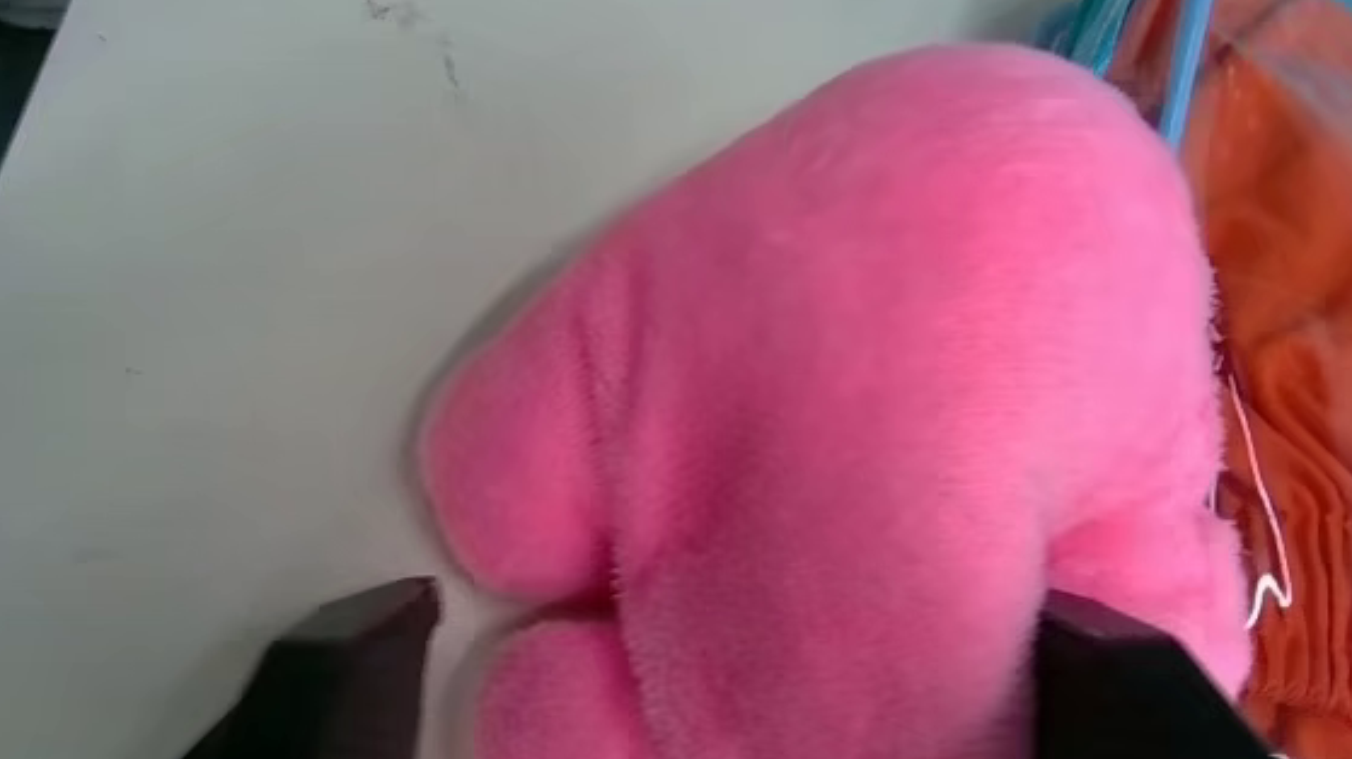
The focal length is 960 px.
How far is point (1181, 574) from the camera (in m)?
0.090
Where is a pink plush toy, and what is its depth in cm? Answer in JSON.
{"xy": [867, 390], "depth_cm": 8.5}
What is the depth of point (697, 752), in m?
0.092
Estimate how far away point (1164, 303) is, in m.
0.088
